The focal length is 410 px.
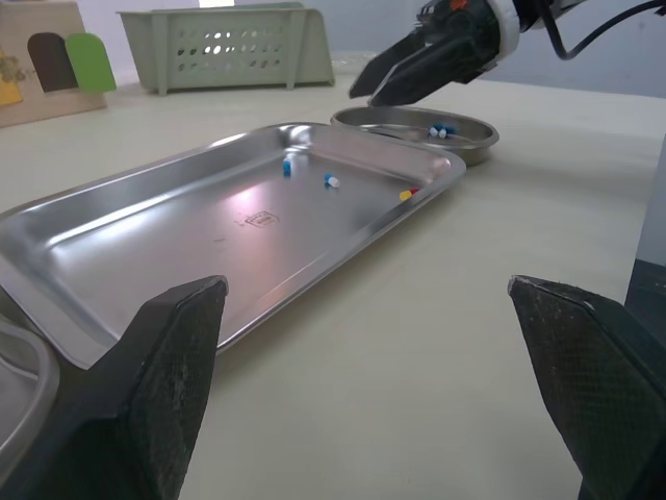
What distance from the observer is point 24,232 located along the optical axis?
0.890ft

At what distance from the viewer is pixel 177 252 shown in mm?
272

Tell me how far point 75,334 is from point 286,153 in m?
0.298

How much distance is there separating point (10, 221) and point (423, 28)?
33.6cm

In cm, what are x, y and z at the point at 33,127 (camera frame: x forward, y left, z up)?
(54.7, 40.8, 16.8)

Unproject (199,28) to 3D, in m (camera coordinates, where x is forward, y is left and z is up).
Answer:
(0.642, 0.215, 0.353)

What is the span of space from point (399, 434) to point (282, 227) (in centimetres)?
18.1

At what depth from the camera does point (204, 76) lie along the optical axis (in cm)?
68.4

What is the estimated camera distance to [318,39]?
669 millimetres

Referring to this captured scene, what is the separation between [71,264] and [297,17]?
55.0cm

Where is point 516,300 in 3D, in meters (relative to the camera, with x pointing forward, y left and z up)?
(0.100, -0.045, -0.012)

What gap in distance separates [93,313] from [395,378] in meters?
0.165

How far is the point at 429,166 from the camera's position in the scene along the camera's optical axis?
353mm

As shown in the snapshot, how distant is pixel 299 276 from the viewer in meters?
0.204

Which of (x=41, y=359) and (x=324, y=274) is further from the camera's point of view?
(x=324, y=274)

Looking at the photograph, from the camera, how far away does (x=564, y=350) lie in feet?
0.262

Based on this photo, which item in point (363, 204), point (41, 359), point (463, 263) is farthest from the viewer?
point (363, 204)

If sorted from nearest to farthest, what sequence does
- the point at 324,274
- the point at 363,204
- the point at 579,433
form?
1. the point at 579,433
2. the point at 324,274
3. the point at 363,204

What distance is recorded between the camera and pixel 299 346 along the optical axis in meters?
0.195

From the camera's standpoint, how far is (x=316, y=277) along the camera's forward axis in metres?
0.203

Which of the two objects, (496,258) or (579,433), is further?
(496,258)

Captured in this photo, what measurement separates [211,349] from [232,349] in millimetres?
107

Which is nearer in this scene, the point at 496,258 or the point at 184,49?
the point at 496,258
